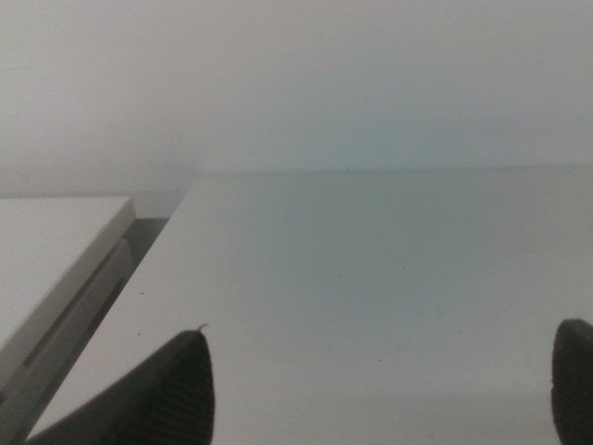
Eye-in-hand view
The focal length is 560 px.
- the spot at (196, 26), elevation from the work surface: 163 mm
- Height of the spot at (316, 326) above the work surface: 0 mm
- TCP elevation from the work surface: 168 mm
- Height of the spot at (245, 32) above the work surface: 156 mm
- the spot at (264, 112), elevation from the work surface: 72 mm
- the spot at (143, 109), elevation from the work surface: 78 mm
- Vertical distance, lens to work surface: 250 mm
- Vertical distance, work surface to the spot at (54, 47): 147 mm
